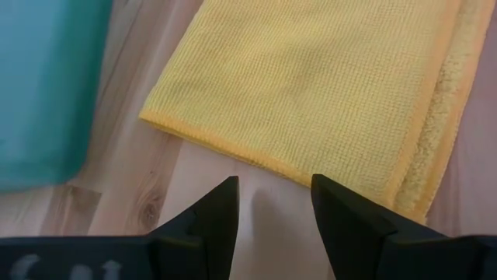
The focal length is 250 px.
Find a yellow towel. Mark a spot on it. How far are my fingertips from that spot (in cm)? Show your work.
Where the fingertips would meet: pixel (274, 186), depth ≈ 11.0 cm
Yellow towel: pixel (296, 85), depth ≈ 13.2 cm
Forward = object depth − fingertip depth = 13.2 − 11.0 = 2.2 cm
Right of the fingertips ≈ 1.4 cm
Down from the fingertips ≈ -4.9 cm
Straight-line distance = √(forward² + right² + down²) = √(2.2² + 1.4² + (-4.9)²) = 5.6 cm
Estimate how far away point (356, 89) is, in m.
0.124
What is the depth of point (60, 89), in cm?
15.1
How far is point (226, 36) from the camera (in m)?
0.149
